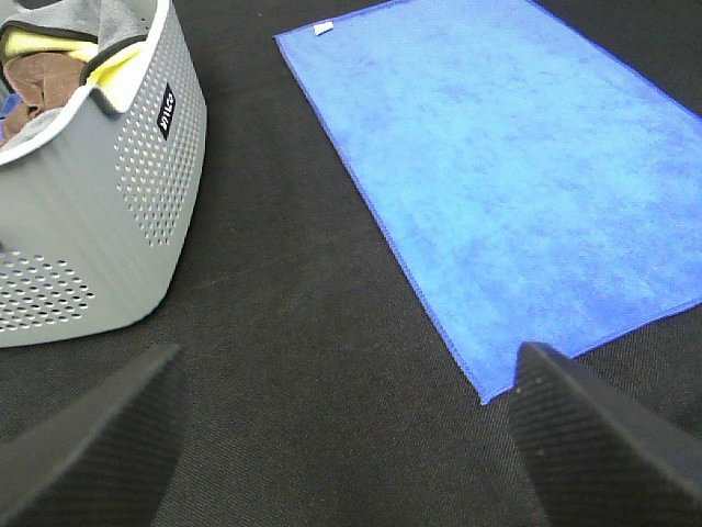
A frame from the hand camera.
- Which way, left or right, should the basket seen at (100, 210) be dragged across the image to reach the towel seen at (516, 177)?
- right
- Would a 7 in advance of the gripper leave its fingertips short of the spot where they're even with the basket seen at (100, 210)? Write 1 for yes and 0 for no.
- 1
